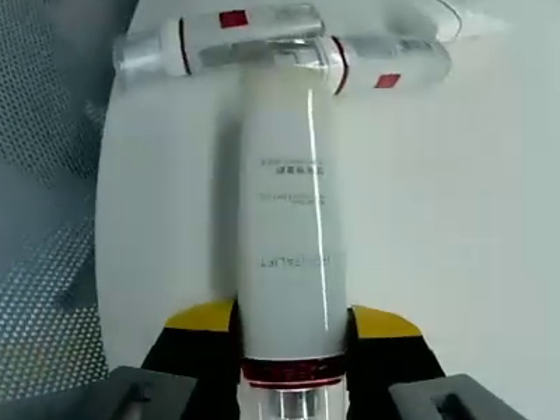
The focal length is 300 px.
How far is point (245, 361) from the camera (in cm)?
8.3
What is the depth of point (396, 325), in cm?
8.3
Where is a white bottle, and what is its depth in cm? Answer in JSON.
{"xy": [291, 280], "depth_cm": 9.1}
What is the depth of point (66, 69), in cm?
15.0
